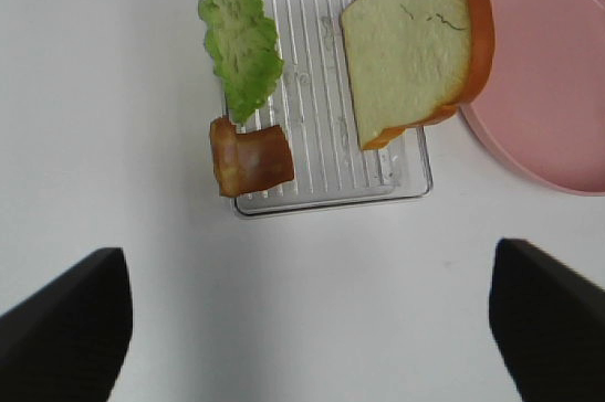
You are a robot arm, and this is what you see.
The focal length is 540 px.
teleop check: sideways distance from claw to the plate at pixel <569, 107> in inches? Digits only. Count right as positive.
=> +8.7
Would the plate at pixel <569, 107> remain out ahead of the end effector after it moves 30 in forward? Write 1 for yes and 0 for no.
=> 0
